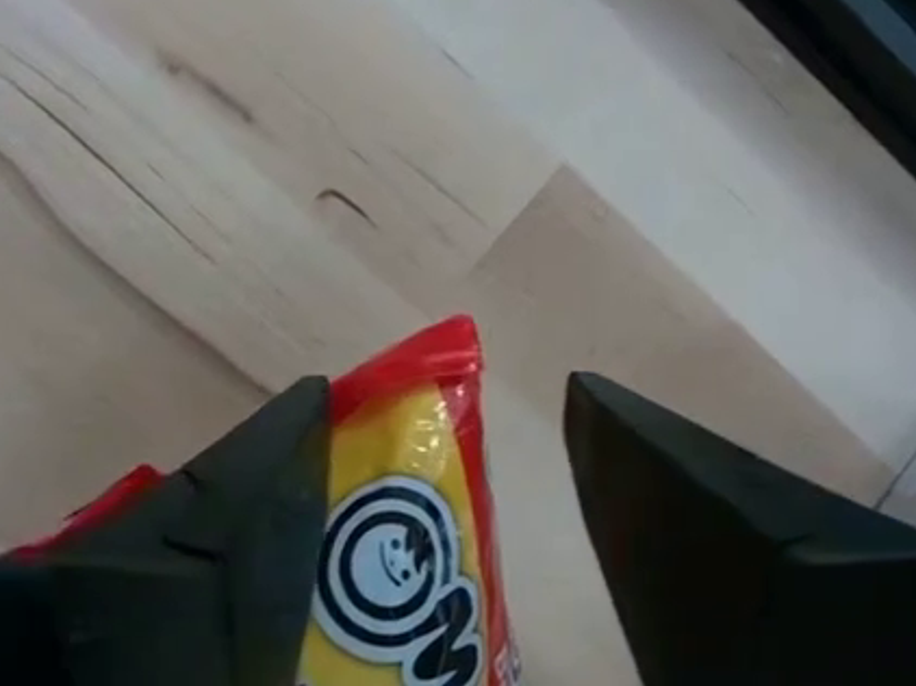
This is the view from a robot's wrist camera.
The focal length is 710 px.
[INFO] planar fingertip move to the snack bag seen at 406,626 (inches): left: 0.3, down: 0.8
